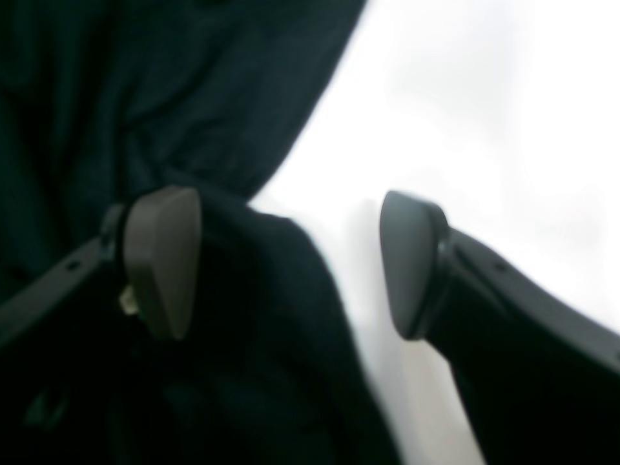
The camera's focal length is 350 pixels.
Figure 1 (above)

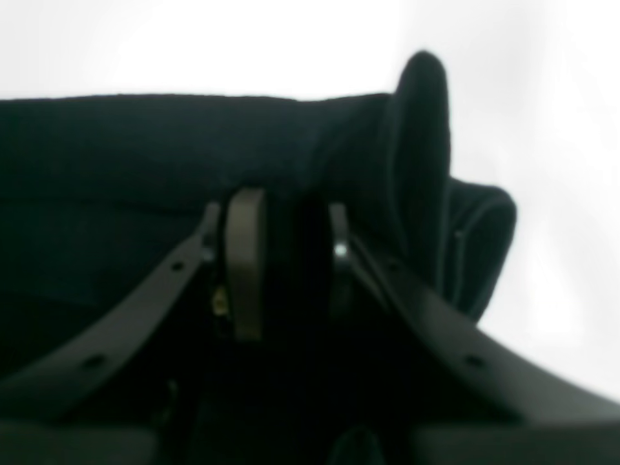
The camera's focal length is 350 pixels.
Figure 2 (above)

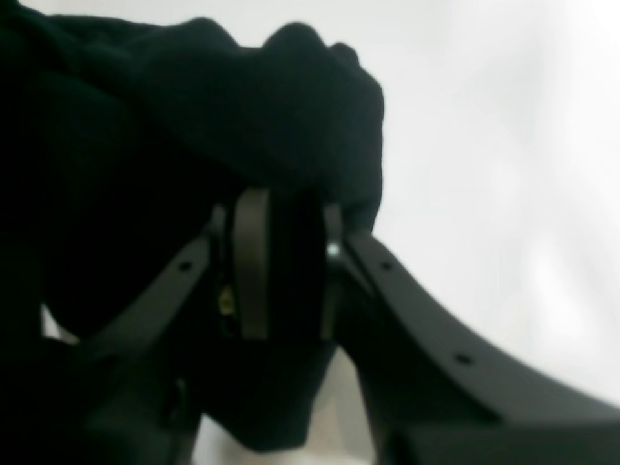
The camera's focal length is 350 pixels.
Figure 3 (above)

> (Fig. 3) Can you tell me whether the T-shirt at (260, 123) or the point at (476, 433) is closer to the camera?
the point at (476, 433)
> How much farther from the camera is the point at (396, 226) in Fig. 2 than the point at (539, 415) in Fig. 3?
5.9 centimetres
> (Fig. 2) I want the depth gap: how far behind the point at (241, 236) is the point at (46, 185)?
approximately 3.7 centimetres
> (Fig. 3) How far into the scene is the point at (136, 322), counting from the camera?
approximately 6.4 centimetres
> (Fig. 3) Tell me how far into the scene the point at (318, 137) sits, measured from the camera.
approximately 11.0 centimetres
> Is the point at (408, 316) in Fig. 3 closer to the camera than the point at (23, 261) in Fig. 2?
yes
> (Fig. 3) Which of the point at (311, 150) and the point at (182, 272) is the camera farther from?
the point at (311, 150)
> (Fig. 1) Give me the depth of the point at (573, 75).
approximately 15.4 centimetres
